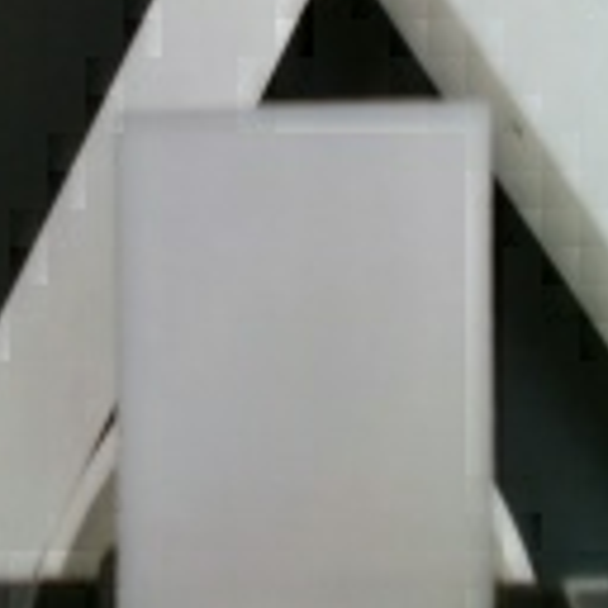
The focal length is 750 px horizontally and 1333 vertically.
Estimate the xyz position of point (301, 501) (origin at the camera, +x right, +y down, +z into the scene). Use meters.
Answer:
(0.000, 0.015, 0.105)

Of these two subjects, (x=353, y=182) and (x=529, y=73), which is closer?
(x=353, y=182)

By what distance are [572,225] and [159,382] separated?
0.083m

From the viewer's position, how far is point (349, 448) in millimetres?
106

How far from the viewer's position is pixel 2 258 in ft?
0.506

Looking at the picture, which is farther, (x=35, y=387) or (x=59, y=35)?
(x=59, y=35)

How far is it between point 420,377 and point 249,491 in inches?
1.00

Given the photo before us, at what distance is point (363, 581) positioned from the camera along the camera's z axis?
0.106 metres

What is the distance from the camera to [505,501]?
16.8cm

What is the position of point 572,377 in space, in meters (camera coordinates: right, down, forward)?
(0.058, 0.009, 0.170)

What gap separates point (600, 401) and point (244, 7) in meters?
0.095

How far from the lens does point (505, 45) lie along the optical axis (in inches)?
5.32

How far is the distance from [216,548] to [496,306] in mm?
84

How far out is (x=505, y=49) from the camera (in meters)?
0.135

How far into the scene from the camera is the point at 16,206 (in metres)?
0.154

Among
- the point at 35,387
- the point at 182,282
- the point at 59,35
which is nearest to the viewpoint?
the point at 182,282

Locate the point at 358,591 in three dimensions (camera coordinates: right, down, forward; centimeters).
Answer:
(0.7, 2.2, 10.6)

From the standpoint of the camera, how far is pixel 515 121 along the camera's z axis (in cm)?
14.0

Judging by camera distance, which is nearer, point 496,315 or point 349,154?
point 349,154

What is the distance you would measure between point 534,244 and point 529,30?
0.121 feet

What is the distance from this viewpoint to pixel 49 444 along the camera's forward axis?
0.128m

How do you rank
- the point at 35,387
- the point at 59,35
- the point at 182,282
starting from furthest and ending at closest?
the point at 59,35
the point at 35,387
the point at 182,282
